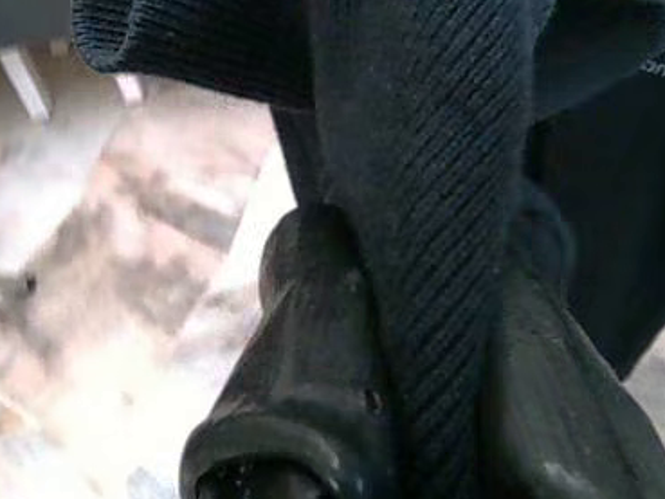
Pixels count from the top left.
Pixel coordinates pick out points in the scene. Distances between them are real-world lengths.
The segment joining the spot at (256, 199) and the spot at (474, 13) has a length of 1.096 meters.
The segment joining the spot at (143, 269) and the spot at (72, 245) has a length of 0.146 meters.
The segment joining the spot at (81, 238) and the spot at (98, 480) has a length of 0.418 meters.
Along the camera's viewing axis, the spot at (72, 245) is 1.136 meters out.
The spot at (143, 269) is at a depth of 1.080 meters.
